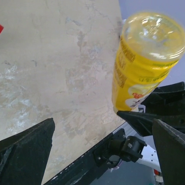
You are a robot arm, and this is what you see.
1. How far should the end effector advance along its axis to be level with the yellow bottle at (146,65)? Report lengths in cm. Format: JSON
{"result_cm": 4.5}
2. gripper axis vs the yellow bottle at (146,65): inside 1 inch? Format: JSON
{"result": false}
